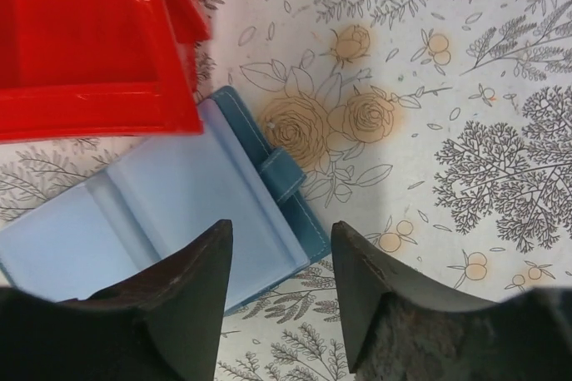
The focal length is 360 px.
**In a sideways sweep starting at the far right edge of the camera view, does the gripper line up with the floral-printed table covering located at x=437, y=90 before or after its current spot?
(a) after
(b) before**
(b)

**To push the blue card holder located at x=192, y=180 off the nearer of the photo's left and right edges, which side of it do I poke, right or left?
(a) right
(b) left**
(a)

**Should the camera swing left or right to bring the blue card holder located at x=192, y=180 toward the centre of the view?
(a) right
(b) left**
(b)

